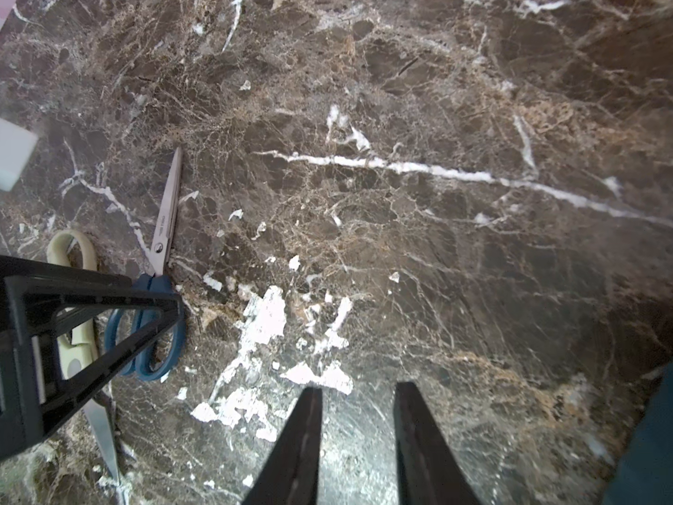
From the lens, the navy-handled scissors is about 25.4cm away.
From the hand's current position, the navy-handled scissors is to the left.
